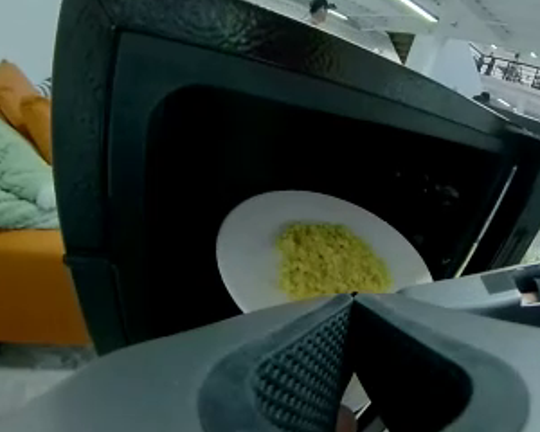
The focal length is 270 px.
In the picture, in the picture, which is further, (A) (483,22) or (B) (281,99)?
(A) (483,22)

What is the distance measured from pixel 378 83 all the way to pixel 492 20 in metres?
4.887

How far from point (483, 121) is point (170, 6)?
22.3cm

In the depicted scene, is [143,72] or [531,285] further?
[531,285]

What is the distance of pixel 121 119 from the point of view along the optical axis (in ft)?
0.306

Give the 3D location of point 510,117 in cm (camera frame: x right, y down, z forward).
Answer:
(24.5, -9.5, 19.7)

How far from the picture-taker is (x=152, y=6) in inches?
2.91

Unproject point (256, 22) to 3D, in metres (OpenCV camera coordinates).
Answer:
(-0.009, -0.071, 0.087)

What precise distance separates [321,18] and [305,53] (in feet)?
9.632

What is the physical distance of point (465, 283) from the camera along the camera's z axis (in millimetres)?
127

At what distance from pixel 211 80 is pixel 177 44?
1.8 cm

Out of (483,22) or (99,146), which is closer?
(99,146)

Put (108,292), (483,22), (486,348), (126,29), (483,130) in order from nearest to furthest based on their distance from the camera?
(486,348) → (126,29) → (108,292) → (483,130) → (483,22)

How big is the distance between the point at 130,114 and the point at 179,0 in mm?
43

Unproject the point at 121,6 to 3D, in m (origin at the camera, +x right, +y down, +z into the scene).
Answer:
(-0.052, -0.063, 0.071)

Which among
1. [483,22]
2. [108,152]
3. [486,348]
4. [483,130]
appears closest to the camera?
[486,348]

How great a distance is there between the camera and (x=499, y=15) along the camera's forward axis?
2.301m

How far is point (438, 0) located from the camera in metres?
2.767

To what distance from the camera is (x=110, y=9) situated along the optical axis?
0.070 metres

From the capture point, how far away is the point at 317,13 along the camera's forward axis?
2.248 m

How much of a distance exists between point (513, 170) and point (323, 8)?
2884mm

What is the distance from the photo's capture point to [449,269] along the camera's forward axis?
0.935ft

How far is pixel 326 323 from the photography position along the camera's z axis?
93mm
